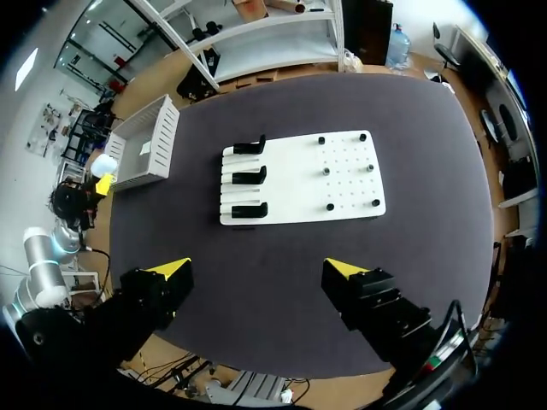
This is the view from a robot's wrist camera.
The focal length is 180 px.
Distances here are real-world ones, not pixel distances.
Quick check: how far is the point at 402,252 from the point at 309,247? 6.8 inches
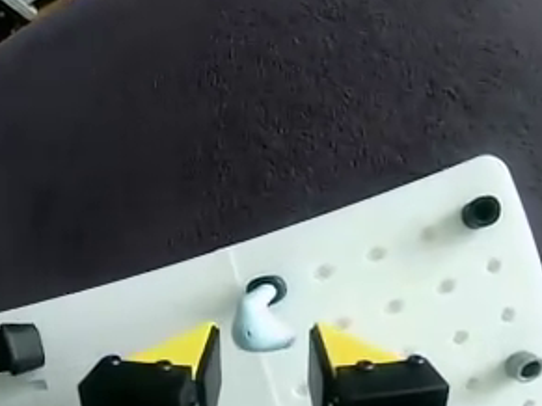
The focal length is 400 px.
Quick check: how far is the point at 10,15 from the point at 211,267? 61.1 inches
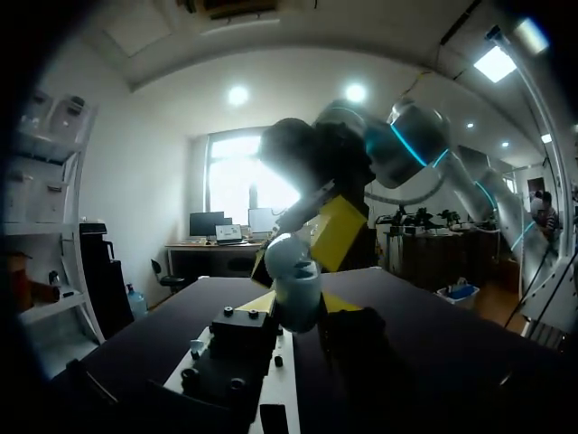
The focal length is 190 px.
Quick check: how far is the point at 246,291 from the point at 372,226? 103.1 inches
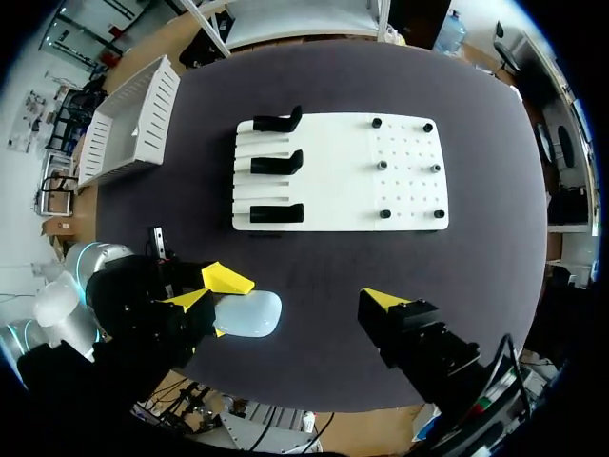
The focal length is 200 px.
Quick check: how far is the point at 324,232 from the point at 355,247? 1.7 inches
